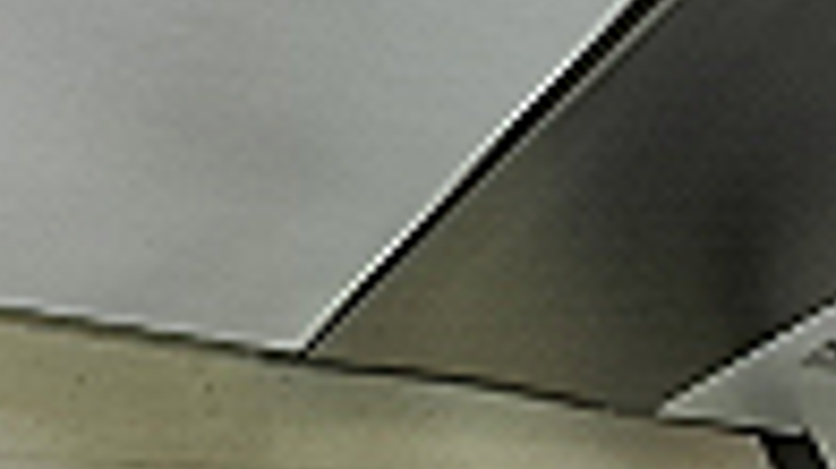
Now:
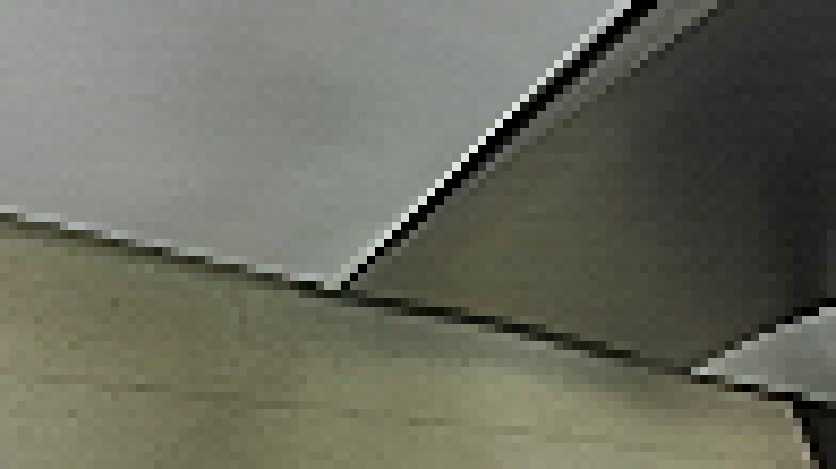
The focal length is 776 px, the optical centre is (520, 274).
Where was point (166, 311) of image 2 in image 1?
[130, 384]
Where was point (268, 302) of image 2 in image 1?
[233, 371]
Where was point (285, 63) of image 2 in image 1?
[237, 145]
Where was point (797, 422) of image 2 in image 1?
[763, 453]
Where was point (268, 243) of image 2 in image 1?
[229, 312]
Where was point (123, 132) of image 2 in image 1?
[83, 216]
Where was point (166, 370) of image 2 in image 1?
[132, 444]
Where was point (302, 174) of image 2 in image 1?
[259, 246]
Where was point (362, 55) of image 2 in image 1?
[310, 134]
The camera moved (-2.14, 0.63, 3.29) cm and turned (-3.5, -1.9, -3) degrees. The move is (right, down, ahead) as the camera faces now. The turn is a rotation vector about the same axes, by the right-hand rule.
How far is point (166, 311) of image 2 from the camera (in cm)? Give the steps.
Same point in image 1: (130, 384)
Lens distortion: small
Corrected for the turn = (130, 384) rotated by (3.5, 1.9, 3) degrees = (160, 315)
Parallax in x = 160 - 166 = -6 px, too small to triangulate
Depth ≈ 80.3 cm
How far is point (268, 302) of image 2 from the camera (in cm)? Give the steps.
Same point in image 1: (233, 371)
Lens distortion: small
Corrected for the turn = (233, 371) rotated by (3.5, 1.9, 3) degrees = (260, 308)
Parallax in x = 260 - 268 = -8 px, too small to triangulate
Depth ≈ 88.9 cm
